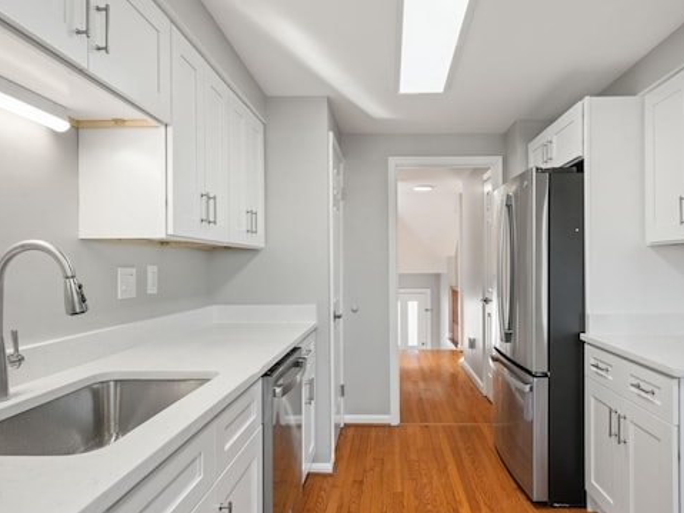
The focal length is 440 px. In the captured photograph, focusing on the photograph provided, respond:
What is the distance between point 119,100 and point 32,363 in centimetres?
84

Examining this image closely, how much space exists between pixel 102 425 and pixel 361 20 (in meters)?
1.91

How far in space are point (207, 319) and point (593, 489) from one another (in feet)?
7.71

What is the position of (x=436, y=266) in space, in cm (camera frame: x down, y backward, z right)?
(18, -771, 172)

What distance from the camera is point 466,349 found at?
16.8ft

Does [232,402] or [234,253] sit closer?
[232,402]

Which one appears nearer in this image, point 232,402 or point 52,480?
point 52,480

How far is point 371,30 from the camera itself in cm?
207

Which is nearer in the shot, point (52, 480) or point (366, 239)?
point (52, 480)

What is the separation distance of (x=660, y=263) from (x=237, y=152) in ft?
7.68

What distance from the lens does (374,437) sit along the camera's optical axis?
10.8 feet

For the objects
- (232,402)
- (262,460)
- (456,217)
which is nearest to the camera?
(232,402)

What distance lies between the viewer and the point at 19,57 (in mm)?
1127

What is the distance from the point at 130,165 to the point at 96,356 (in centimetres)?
71

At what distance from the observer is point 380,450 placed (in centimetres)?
306

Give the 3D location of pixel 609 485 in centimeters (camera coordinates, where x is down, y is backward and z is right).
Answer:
(109, -196, 128)

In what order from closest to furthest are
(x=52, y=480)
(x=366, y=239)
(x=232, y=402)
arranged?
(x=52, y=480) < (x=232, y=402) < (x=366, y=239)

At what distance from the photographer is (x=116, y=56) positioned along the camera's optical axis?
134cm

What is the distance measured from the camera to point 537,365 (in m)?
2.29

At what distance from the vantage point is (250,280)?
287 centimetres

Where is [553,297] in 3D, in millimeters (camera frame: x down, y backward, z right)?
(226, -2270, 1153)

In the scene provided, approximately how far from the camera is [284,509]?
1.87 meters

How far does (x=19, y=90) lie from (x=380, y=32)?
146 cm
